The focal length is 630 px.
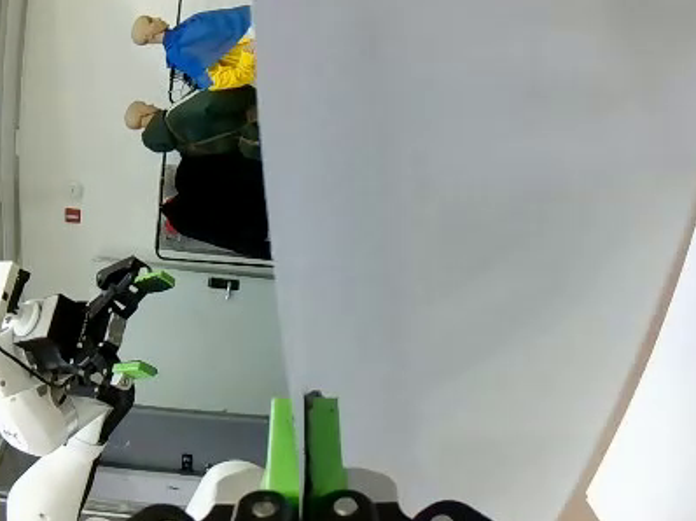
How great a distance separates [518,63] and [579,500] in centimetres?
37.0

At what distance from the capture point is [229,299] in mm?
4550

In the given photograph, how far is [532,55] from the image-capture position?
141mm

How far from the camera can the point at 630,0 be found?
0.476ft

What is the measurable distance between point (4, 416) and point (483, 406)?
2.112ft

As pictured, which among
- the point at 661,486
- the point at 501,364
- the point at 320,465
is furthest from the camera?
the point at 661,486

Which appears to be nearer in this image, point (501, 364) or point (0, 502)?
point (501, 364)

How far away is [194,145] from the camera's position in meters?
3.417

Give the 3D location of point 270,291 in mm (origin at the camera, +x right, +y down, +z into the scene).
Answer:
(-562, 223, 4555)

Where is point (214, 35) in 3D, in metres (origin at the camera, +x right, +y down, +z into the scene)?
(-0.696, -1.189, 3.145)

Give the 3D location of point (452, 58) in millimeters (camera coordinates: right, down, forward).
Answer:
(23, -44, 134)

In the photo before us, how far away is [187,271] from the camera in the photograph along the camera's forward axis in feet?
14.630

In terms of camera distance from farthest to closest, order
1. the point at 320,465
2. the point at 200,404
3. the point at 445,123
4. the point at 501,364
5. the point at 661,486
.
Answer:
the point at 200,404, the point at 661,486, the point at 501,364, the point at 445,123, the point at 320,465

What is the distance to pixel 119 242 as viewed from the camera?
4.414 meters

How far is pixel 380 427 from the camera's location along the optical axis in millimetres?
160

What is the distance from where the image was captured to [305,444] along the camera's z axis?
0.122 m

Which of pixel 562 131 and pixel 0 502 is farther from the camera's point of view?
pixel 0 502

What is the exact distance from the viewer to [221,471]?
0.843 meters

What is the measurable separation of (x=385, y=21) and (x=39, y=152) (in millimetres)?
4599

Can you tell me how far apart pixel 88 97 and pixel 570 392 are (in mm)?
4385

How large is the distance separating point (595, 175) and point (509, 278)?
3.6cm

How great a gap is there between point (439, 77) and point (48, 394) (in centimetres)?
65.1

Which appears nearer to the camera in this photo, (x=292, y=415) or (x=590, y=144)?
(x=292, y=415)
